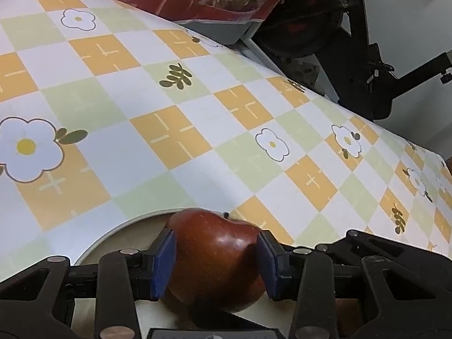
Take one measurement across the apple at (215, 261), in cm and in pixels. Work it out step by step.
Actual span ~ 4.5 cm
Endpoints: (215, 213), (216, 306)
Span in pixels = sqrt((216 - 215)**2 + (306 - 213)**2) = 93 px
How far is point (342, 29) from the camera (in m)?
1.230
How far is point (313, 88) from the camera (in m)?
1.532
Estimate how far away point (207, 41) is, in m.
0.409
